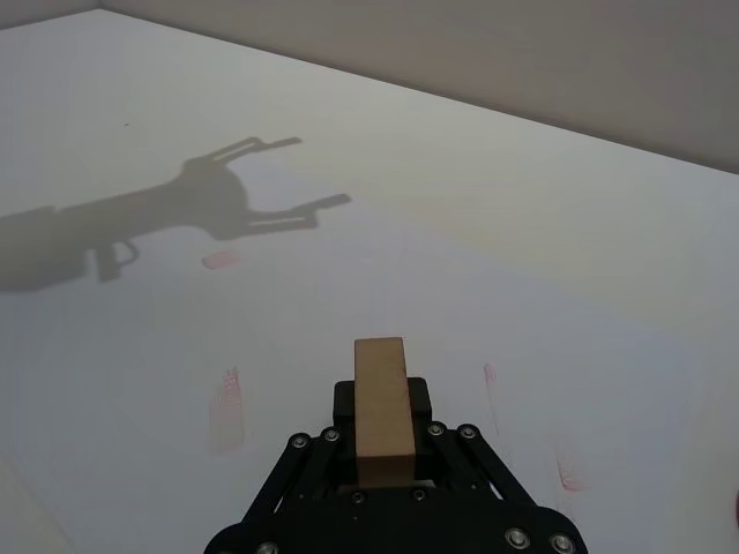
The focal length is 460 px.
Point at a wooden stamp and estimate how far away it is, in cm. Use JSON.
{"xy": [381, 376], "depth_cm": 15.4}
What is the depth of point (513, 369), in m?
0.20
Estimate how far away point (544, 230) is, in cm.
26.8
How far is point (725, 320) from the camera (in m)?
0.22
